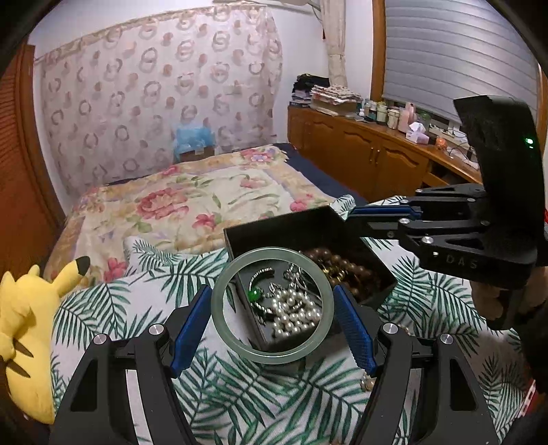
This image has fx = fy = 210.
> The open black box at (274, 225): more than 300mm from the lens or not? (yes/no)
No
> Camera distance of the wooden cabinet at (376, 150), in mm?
1224mm
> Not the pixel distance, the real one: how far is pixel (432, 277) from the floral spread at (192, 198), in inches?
36.4in
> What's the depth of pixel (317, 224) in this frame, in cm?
25.1cm
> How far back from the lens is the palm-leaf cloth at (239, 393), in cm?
14.0cm
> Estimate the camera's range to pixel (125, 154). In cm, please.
144.3cm
